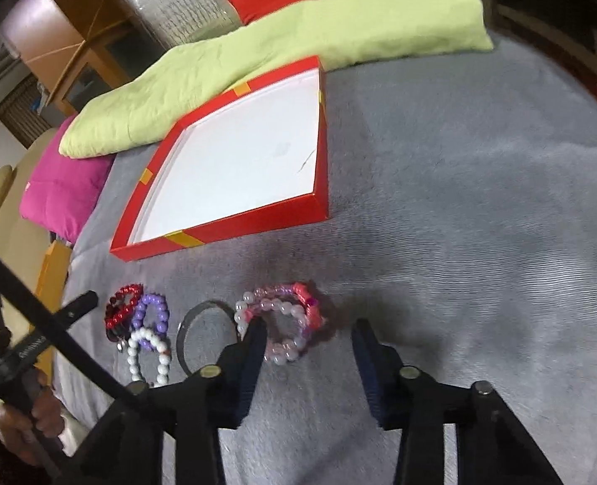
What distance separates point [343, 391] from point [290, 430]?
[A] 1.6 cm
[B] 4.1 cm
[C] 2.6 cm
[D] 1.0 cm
[B]
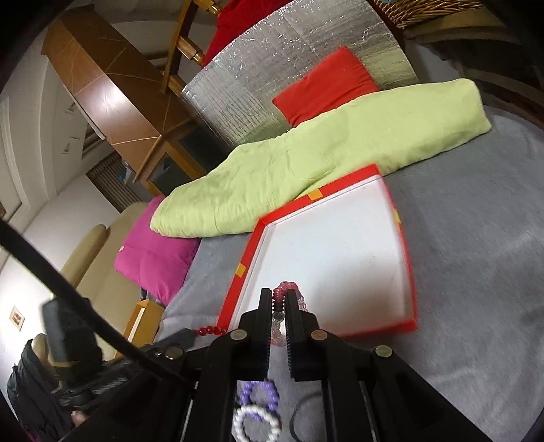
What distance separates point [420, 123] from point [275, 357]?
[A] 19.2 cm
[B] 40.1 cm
[B]
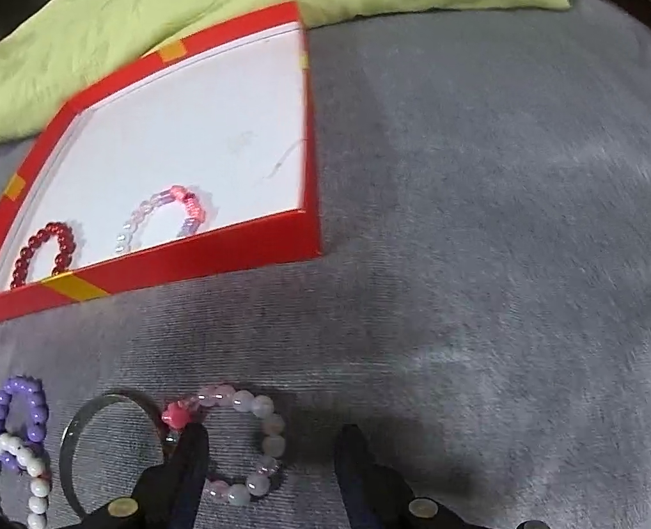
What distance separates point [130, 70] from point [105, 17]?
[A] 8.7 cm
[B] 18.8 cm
[A]
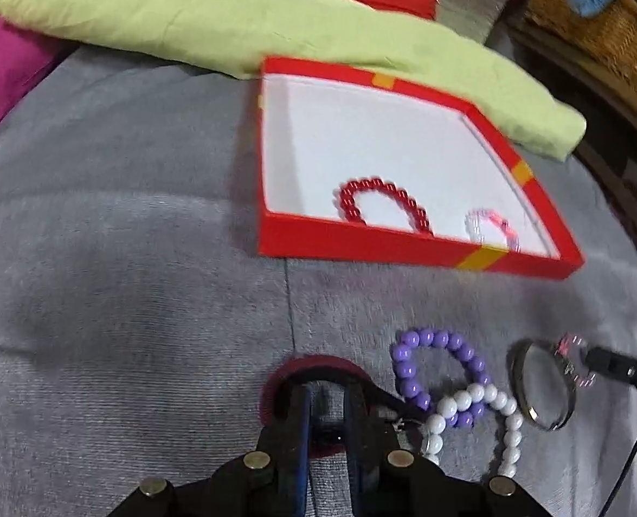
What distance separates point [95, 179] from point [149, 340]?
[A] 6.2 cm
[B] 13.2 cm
[B]
